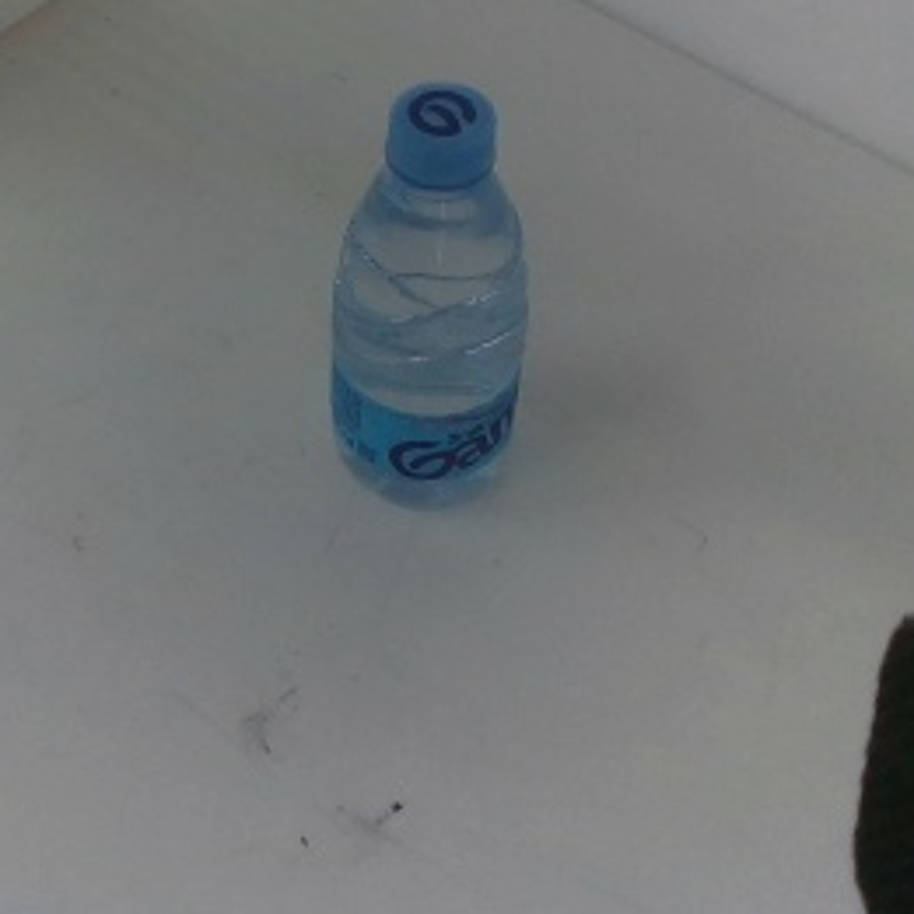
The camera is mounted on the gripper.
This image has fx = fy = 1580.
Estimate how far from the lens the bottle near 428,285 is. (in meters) 0.477 m
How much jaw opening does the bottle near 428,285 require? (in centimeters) 5.9 cm
